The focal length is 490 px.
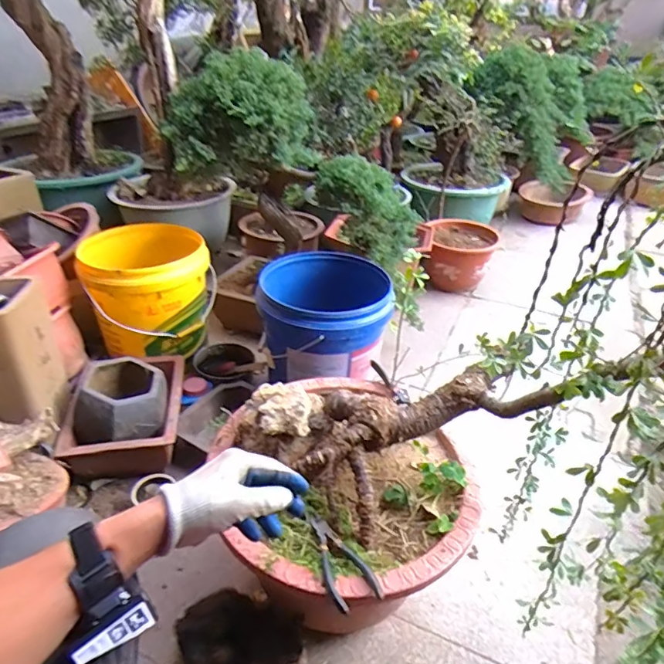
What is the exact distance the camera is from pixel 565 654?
81.7 centimetres

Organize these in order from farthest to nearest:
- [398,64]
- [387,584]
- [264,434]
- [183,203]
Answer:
1. [183,203]
2. [398,64]
3. [264,434]
4. [387,584]

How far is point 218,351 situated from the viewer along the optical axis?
1.387 metres

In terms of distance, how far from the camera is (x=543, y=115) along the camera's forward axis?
212.2 cm

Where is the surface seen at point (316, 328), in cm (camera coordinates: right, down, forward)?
(-3.3, -0.7, 102.7)

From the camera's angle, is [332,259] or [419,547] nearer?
[419,547]

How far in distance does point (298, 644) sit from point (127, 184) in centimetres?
177.8

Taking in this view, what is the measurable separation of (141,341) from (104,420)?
0.902ft

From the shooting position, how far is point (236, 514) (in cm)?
47.4

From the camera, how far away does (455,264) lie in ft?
5.820

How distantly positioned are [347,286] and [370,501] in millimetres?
692

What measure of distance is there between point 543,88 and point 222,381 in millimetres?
1811

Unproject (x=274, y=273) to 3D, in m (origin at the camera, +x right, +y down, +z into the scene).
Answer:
(-0.140, -0.142, 1.202)

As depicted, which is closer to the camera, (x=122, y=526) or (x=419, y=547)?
(x=122, y=526)

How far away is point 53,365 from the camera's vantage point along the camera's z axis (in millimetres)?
1011

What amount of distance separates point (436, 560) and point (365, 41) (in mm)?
1300

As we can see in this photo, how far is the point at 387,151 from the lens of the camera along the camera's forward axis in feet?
4.995

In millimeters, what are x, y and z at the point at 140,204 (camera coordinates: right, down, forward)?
(-735, -491, 1897)

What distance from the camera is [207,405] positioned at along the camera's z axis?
3.889 ft

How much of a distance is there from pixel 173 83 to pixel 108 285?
920 mm

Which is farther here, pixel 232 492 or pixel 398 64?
pixel 398 64

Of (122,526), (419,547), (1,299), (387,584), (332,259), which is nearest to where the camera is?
(122,526)

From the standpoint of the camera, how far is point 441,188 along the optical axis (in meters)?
1.969
